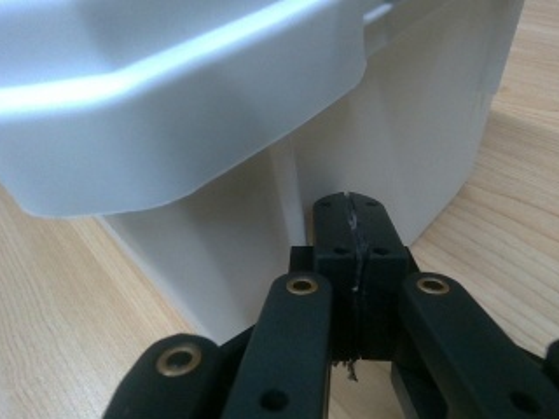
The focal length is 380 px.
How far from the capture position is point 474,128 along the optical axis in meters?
0.17

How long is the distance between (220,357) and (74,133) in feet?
0.13

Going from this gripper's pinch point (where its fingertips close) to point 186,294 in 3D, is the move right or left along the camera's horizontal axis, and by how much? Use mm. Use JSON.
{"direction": "left", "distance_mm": 39}

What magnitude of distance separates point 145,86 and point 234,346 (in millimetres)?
45

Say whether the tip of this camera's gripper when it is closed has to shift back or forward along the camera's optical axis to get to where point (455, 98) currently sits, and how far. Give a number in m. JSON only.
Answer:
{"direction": "forward", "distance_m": 0.027}

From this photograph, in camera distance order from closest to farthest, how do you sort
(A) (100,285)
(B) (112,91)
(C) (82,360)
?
1. (B) (112,91)
2. (C) (82,360)
3. (A) (100,285)

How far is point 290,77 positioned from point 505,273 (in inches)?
5.85

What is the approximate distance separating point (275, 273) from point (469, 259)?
11.5 cm

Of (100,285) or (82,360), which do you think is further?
(100,285)

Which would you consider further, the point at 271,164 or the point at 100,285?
the point at 100,285

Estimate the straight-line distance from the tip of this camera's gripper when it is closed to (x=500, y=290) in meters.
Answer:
0.10

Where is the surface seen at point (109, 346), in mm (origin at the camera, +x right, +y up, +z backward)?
(-76, -62, -176)

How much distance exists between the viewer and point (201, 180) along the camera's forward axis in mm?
62

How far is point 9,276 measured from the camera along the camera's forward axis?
0.22m

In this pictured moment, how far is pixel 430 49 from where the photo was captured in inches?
3.95

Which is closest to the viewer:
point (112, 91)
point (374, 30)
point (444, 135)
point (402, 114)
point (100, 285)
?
point (112, 91)

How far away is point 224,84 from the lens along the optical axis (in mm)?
58

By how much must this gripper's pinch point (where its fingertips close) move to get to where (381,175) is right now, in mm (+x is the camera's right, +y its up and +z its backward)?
(16, 18, -10)

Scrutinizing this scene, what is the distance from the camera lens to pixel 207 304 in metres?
0.10

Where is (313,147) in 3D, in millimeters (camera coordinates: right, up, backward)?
(8, 14, -87)

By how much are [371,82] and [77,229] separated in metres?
0.21

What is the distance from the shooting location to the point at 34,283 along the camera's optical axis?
21.0 cm

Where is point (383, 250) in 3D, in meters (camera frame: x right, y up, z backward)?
(0.022, -0.009, -0.077)

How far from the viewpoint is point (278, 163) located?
8.2cm

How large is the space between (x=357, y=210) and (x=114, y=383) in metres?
0.13

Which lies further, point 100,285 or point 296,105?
point 100,285

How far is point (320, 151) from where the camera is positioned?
3.52 inches
